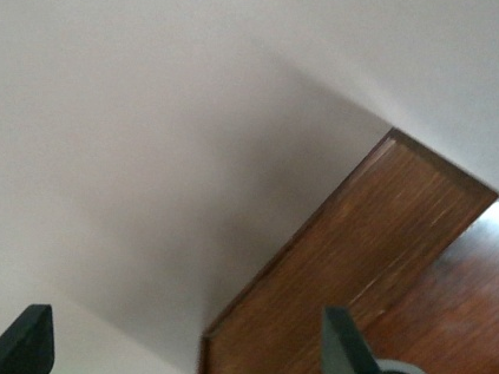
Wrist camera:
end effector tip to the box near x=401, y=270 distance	226 millimeters
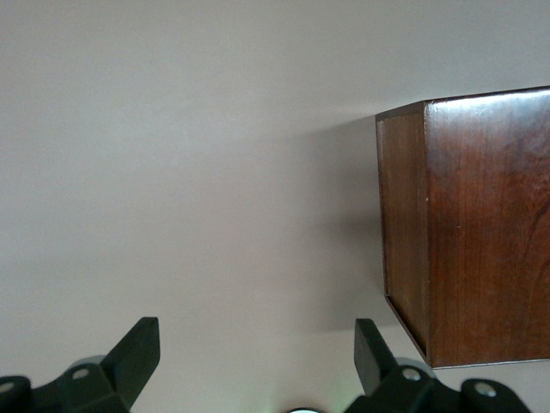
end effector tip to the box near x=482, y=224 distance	351 millimeters
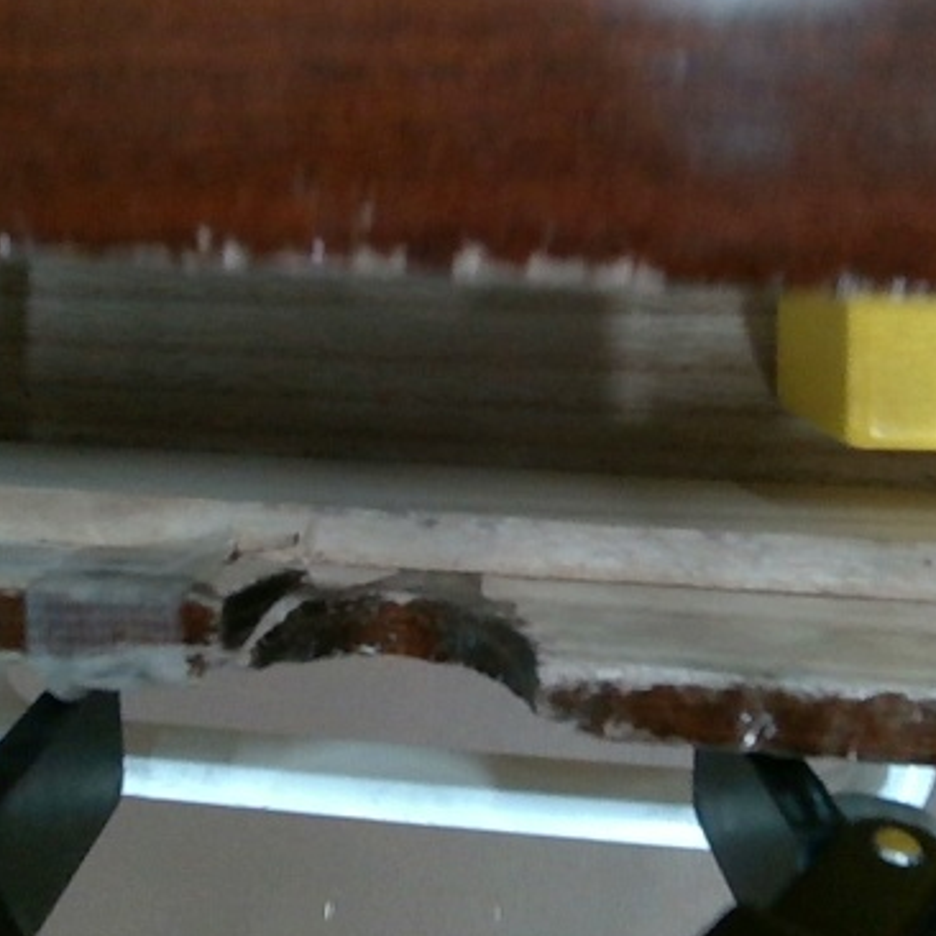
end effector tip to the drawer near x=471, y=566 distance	54 millimeters
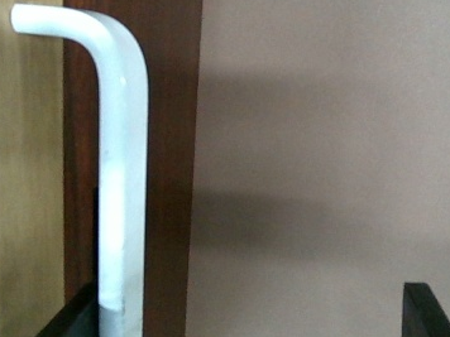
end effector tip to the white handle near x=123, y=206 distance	63 millimeters
